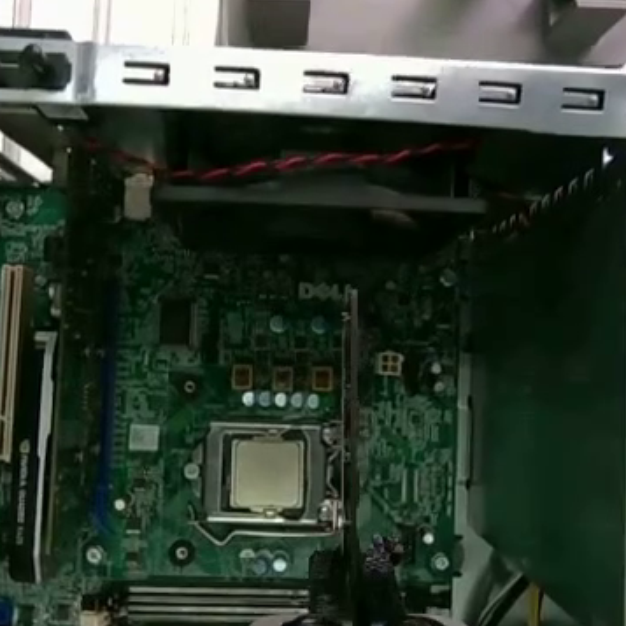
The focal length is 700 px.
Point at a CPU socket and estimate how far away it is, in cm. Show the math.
Pixel: (265, 469)
Opposite edges: (206, 474), (327, 474)
Span in pixels = 327 - 206 = 121 px
Physical span ≈ 5.5 cm
Depth = focal length * physical span / span in pixels = 700 * 5.5 / 121 = 31.8 cm
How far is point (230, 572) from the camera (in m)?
0.316
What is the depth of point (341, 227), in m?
0.223
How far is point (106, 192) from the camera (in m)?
0.297
